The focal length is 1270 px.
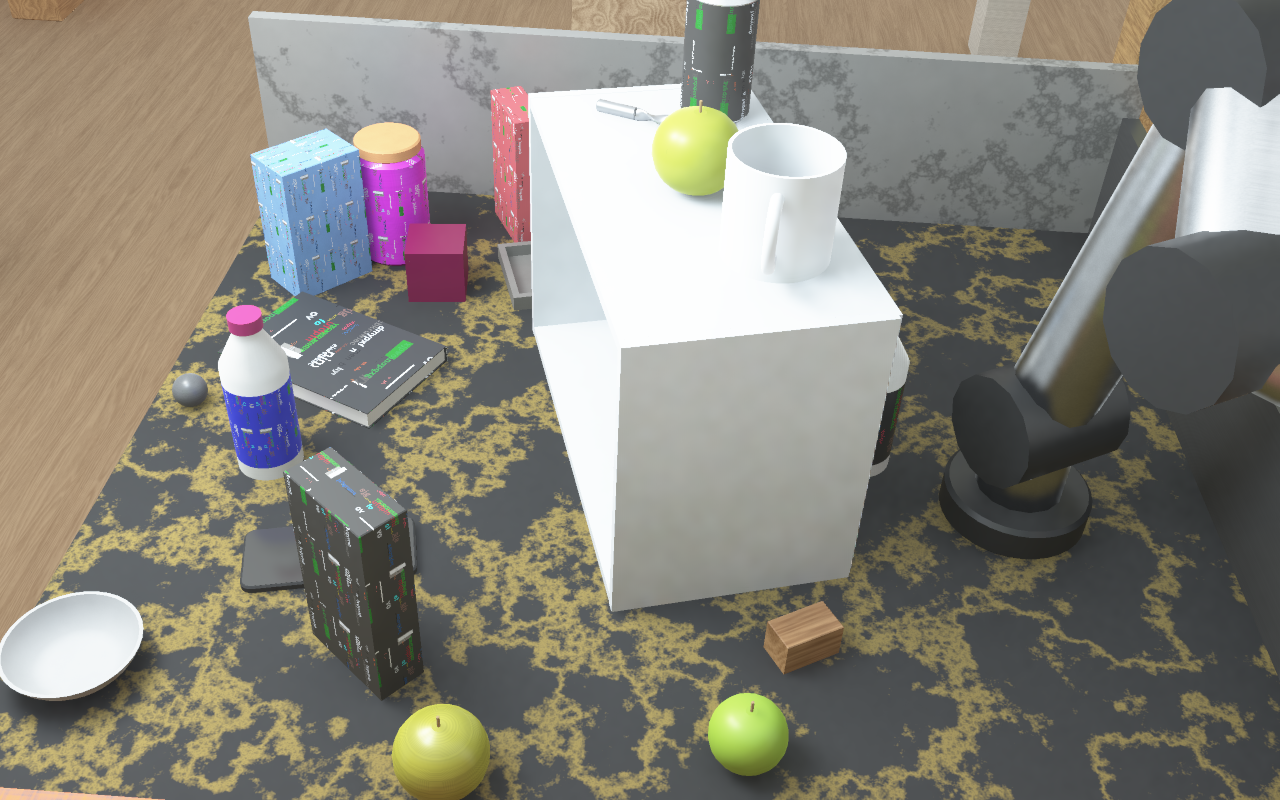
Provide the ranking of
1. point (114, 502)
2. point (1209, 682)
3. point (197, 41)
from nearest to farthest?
point (1209, 682) → point (114, 502) → point (197, 41)

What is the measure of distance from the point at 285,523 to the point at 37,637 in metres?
0.224

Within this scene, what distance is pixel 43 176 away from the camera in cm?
315.9

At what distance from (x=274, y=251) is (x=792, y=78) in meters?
0.641

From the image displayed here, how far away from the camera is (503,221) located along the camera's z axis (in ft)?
5.147

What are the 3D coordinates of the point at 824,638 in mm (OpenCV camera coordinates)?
(151, 195, 1036)

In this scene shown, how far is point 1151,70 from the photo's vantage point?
0.851m

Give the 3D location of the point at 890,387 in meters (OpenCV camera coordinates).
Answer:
(0.231, -0.012, 1.166)

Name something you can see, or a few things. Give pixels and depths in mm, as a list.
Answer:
- bottle (259, 397): 1137 mm
- box (313, 212): 1381 mm

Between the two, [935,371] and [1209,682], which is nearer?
[1209,682]

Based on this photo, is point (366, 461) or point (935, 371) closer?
point (366, 461)

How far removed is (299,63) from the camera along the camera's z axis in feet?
5.075

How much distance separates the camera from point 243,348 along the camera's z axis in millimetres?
1118

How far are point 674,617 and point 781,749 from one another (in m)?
0.178

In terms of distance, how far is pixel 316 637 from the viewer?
1052 mm

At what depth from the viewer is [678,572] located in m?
1.074

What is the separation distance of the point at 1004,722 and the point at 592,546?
381 mm

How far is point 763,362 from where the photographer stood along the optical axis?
94.9cm
